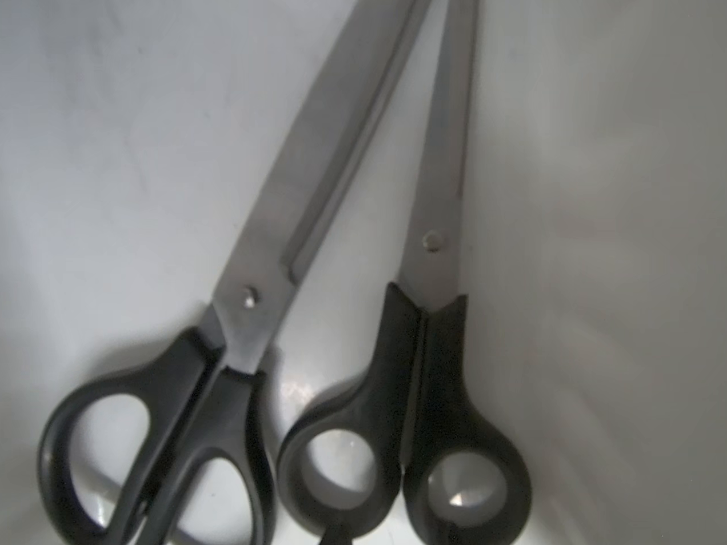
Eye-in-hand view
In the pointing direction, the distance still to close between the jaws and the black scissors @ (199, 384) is 19 mm.
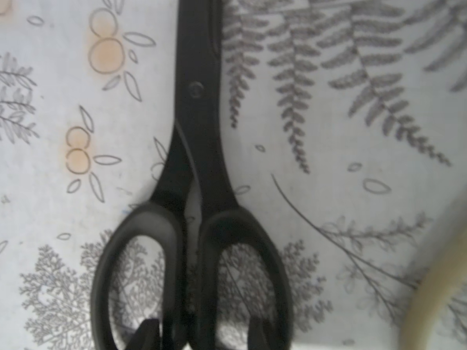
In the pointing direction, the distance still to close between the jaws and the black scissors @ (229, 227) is 11 mm.
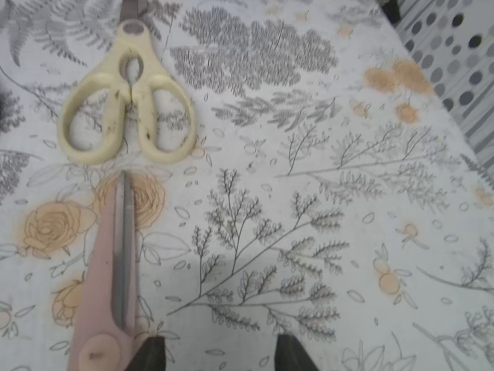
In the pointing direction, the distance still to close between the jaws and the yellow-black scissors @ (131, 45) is 169 mm.
